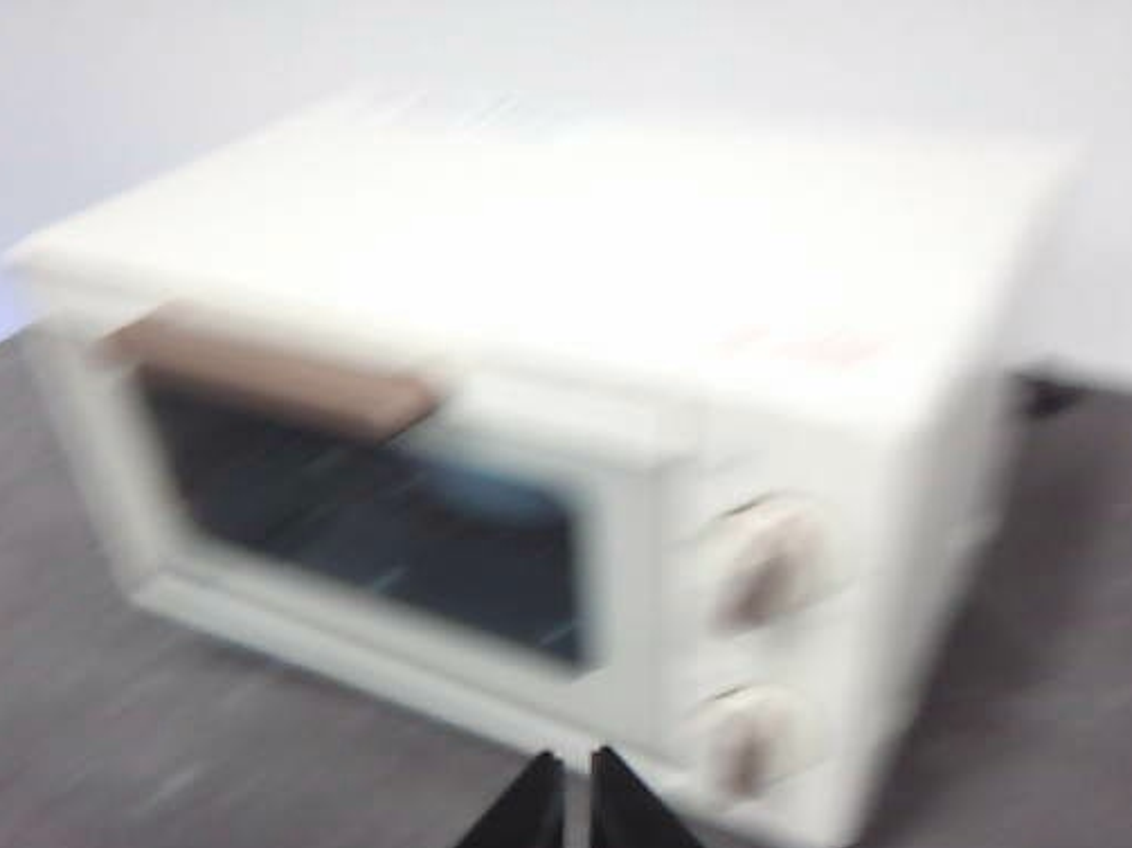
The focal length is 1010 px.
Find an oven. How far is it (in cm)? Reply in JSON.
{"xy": [554, 426], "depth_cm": 31.1}
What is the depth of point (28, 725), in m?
0.483
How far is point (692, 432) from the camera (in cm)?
28.6
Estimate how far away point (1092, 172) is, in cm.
57.8
